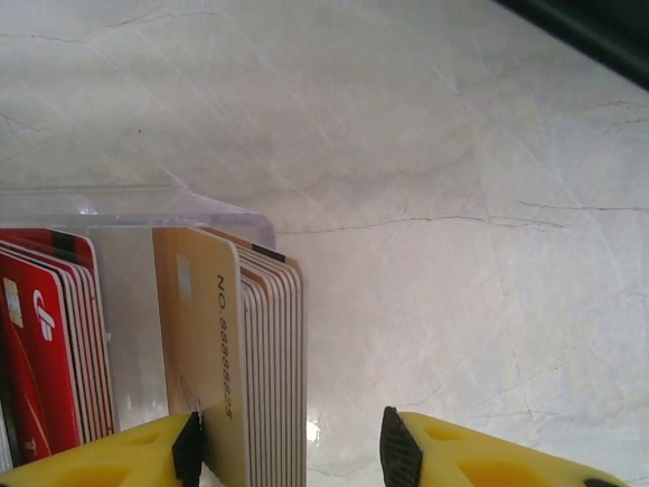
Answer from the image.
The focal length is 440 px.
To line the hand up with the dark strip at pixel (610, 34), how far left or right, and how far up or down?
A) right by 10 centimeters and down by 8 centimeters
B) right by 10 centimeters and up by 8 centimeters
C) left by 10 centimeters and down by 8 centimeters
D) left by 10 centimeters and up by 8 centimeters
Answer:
B) right by 10 centimeters and up by 8 centimeters
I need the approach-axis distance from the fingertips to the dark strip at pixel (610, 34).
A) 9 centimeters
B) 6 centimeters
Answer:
A) 9 centimeters
